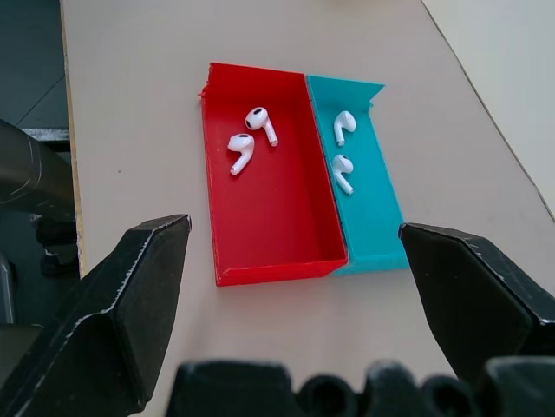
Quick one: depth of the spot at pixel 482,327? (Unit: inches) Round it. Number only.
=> 3
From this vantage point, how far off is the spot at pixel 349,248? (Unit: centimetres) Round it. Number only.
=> 21
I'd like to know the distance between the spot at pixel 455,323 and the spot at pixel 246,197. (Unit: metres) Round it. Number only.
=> 0.18
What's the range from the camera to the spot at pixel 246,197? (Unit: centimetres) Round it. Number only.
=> 24
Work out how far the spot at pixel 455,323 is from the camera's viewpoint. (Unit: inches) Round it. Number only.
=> 3
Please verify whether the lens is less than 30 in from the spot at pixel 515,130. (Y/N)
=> Y.
